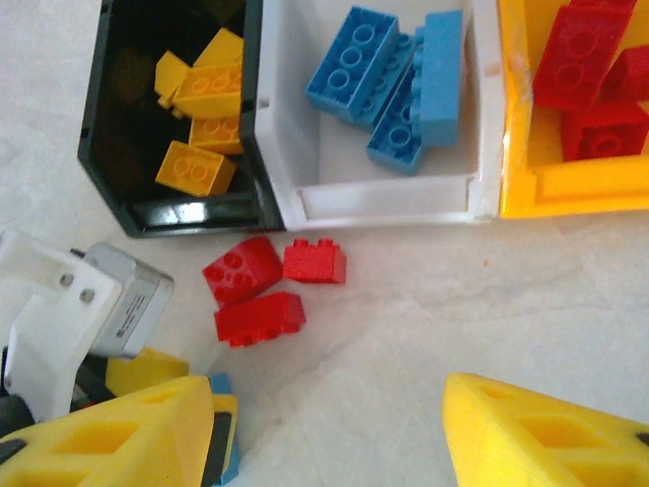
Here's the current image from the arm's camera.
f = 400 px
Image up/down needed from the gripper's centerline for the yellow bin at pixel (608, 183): Up.
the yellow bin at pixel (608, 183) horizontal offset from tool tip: 14 centimeters to the right.
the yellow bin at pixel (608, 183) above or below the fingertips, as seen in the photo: Above.
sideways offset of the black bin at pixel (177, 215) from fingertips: 9 centimeters to the left.
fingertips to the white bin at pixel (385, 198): 14 centimeters.
